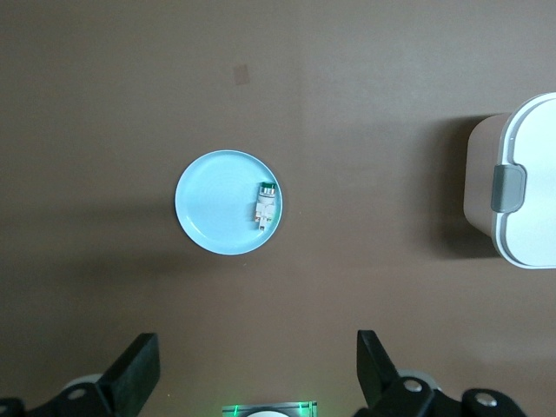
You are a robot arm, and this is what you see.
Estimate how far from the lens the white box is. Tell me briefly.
The camera is 44.3 centimeters from the white box.
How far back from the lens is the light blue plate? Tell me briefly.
Estimated at 59.6 centimeters.
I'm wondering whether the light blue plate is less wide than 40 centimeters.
yep
